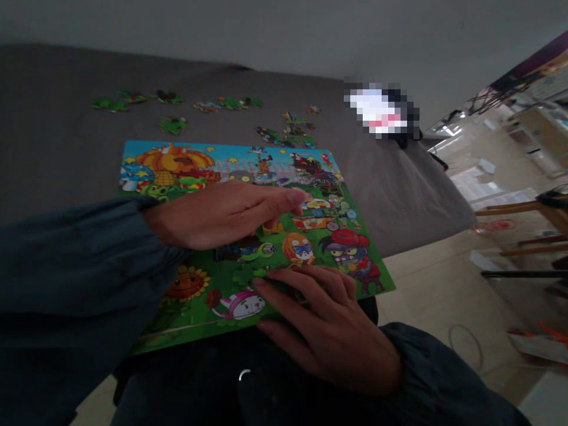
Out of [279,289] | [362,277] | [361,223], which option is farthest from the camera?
[361,223]

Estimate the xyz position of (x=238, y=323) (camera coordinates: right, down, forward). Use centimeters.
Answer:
(-4.2, 13.8, 17.7)

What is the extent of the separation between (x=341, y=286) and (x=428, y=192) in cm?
32.1

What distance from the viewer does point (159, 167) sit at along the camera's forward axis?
0.777 ft

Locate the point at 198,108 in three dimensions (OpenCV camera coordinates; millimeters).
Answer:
(-132, -216, 295)

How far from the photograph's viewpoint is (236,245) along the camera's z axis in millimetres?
216

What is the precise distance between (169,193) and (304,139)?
25.0cm

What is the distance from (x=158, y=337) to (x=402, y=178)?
1.458 feet

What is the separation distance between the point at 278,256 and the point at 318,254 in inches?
2.01

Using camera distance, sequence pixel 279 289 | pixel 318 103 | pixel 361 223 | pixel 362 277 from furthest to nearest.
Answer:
pixel 318 103 > pixel 361 223 > pixel 362 277 > pixel 279 289

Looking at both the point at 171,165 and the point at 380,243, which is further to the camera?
the point at 380,243

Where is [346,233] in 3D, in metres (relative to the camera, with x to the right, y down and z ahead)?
(0.086, 0.037, 0.259)

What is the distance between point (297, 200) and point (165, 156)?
211 millimetres

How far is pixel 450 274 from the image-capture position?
1208 mm

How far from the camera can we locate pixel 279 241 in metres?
0.229

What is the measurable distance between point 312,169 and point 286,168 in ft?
0.144

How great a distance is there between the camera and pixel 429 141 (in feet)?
4.274

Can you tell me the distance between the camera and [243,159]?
0.910 ft

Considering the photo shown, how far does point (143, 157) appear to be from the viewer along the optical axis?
0.238 metres

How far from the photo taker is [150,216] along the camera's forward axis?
0.135m

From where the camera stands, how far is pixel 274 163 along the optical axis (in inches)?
11.39

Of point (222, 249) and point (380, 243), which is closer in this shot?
point (222, 249)

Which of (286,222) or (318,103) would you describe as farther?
(318,103)
